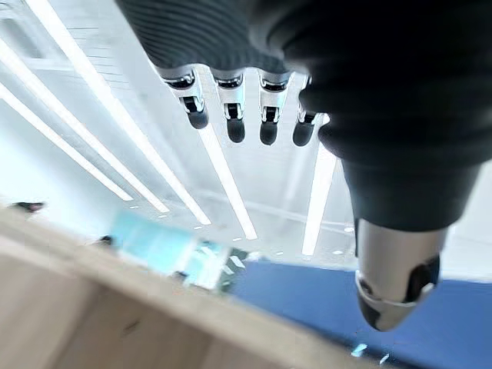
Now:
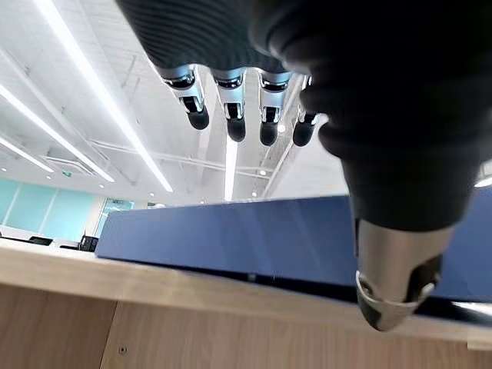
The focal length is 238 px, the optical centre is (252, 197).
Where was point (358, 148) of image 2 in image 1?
on the gripper
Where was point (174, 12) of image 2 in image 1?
on the gripper
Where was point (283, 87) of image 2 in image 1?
on the gripper
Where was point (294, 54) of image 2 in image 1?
on the gripper
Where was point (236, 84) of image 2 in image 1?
on the gripper
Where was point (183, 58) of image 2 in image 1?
on the gripper
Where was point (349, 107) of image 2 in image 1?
on the gripper
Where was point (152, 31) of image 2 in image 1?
on the gripper
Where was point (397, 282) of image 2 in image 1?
on the gripper
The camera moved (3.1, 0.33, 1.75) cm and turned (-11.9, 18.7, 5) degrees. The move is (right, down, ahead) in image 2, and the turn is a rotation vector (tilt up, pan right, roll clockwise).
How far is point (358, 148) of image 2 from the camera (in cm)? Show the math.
Same point in image 1: it moves with the camera, so can't triangulate
Depth by eye ≈ 5.7 cm
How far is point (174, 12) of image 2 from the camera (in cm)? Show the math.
Same point in image 1: it moves with the camera, so can't triangulate
Depth by eye ≈ 6.3 cm
